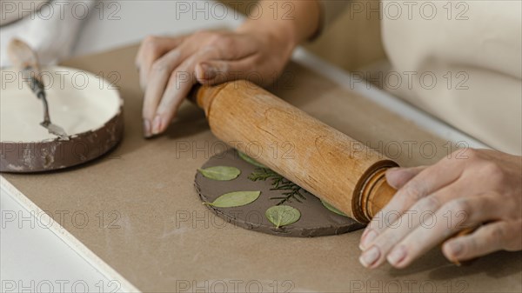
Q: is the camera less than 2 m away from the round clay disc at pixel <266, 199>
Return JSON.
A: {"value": true}
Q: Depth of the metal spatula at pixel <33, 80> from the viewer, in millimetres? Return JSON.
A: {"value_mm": 1295}
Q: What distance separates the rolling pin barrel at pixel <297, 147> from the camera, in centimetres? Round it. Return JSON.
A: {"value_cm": 114}
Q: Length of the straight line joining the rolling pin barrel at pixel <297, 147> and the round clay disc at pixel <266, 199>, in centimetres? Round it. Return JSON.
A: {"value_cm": 6}
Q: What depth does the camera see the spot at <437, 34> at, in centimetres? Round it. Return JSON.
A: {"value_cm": 134}
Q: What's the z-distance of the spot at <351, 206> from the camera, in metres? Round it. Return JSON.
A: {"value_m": 1.08}
